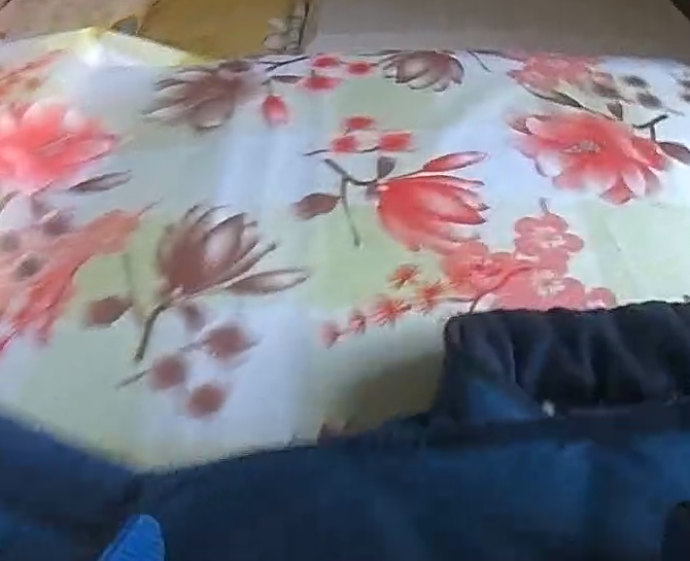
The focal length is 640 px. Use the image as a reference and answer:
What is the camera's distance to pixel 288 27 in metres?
0.77

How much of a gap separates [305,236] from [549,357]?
11.9cm

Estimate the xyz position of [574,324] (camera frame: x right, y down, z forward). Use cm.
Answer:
(7.4, 1.4, 19.7)

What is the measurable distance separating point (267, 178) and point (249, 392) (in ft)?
0.38

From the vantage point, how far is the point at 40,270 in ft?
0.88

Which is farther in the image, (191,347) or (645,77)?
(645,77)

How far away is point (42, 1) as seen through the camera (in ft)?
2.30

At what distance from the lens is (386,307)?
238mm

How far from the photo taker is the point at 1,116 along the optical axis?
12.56 inches

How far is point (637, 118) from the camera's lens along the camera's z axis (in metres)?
0.32

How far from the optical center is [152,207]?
291 mm

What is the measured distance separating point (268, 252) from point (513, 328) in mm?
112

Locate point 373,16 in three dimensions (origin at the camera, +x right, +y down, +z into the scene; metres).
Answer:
(0.029, -0.329, 0.749)

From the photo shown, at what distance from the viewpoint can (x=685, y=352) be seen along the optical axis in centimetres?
18.9

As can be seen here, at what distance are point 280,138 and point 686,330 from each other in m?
0.21

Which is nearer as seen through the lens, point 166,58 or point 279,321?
point 279,321

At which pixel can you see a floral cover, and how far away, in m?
[232,234], 0.272 m
